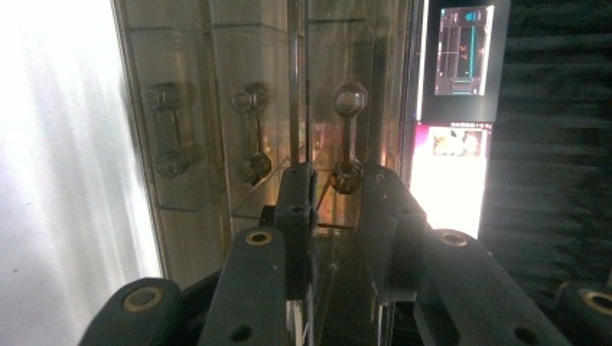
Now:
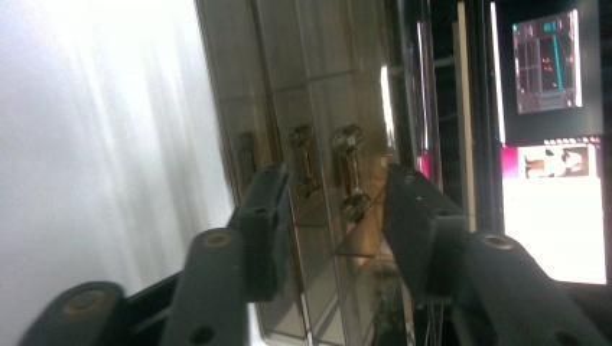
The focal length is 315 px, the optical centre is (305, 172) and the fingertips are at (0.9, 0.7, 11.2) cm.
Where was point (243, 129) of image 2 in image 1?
[163, 75]
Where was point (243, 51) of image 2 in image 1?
out of view
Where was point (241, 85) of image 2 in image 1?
[164, 13]
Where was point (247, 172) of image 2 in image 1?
[166, 139]
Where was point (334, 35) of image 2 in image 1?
out of view
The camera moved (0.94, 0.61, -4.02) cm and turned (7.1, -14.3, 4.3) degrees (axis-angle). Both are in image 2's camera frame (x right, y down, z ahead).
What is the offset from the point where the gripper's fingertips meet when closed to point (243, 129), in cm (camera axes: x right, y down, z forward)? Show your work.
In image 1: (163, 75)
Lens distortion: small
Without the rotation = (163, 75) rotated by (-7.1, 14.3, -4.3) degrees = (247, 129)
Parallax in x = 247 - 243 = 4 px, too small to triangulate
Depth ≈ 17.0 cm
Right of the camera = (x - centre x) × depth / focal length = (243 - 305) × 17.0 / 315 = -3.3 cm
Down from the camera = (y - centre y) × depth / focal length = (129 - 172) × 17.0 / 315 = -2.3 cm
Offset = (right, down, depth) - fingertips = (-3.3, -2.3, 17.0) - (0.9, 0.7, 11.2) = (-4.2, -3.0, 5.8) cm
Is that point where the fingertips would close? no
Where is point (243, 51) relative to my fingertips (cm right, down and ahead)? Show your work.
In image 1: out of view, so can't triangulate
Depth ≈ 15.9 cm
Right of the camera = (x - centre x) × depth / focal length = (243 - 305) × 15.9 / 315 = -3.1 cm
Down from the camera = (y - centre y) × depth / focal length = (51 - 172) × 15.9 / 315 = -6.1 cm
Offset = (right, down, depth) - fingertips = (-3.1, -6.1, 15.9) - (0.9, 0.7, 11.2) = (-4.0, -6.8, 4.7) cm
Is that point where the fingertips would close? no
